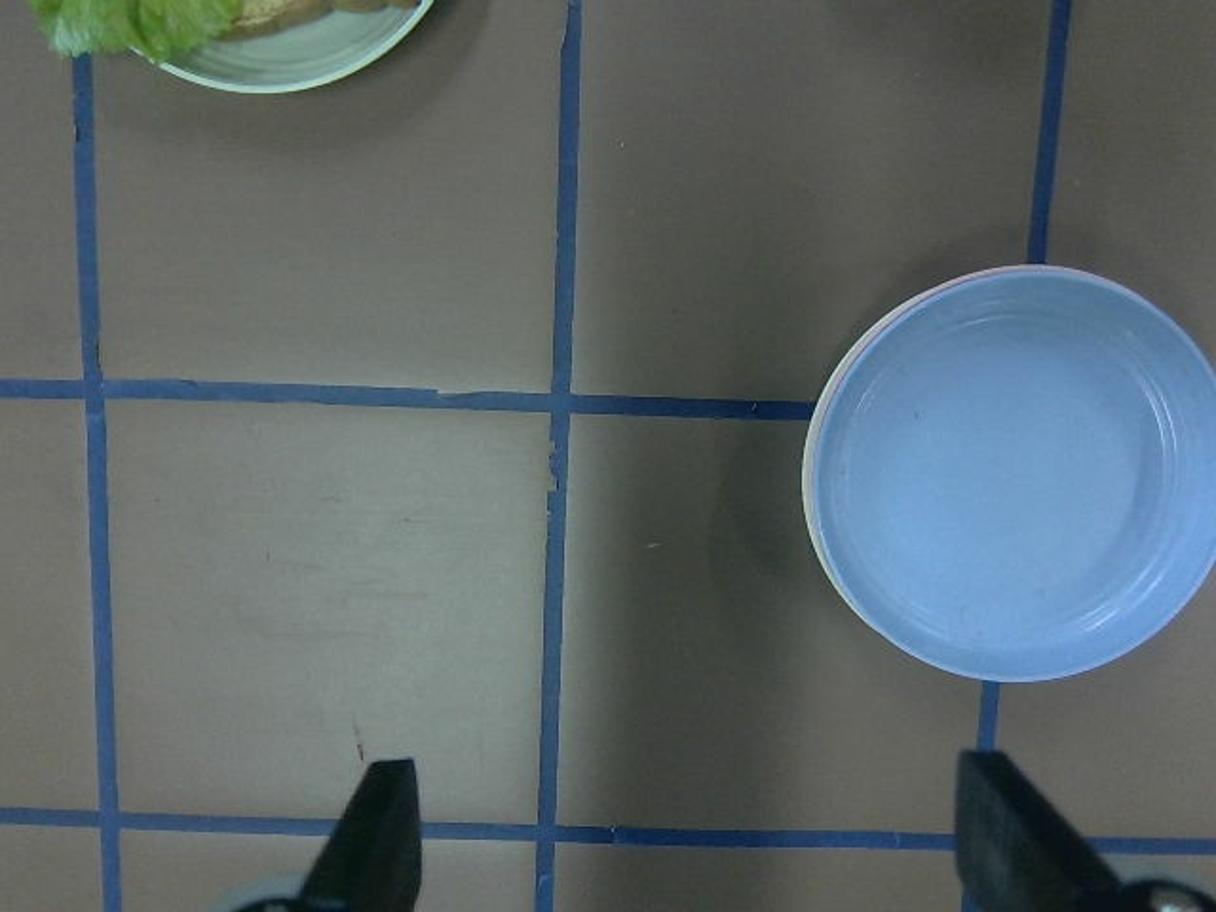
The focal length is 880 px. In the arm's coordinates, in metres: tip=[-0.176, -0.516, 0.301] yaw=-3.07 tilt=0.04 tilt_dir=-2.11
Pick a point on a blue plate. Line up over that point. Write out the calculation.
Blue plate: at (1011, 460)
Going straight down, the gripper lands at: (629, 520)
Offset right in the picture: about 0.200 m
Offset up in the picture: about 0.029 m
Picture right, in the arm's axes = (cos(yaw), sin(yaw)) = (cos(-3.07), sin(-3.07)) = (-0.997, -0.072)
Picture up, in the arm's axes = (-sin(yaw), cos(yaw)) = (0.072, -0.997)
Move = offset right * picture right + offset up * picture up = 0.200 * (-0.997, -0.072) + 0.029 * (0.072, -0.997) = (-0.197, -0.043) m
Target = tip + move = (-0.176, -0.516) + (-0.197, -0.043) = (-0.373, -0.559) m
Distance to move = sqrt((-0.197)^2 + (-0.043)^2) = 0.202 m
Already lined up (within 0.02 m)? 0.202 >= 0.02, so no
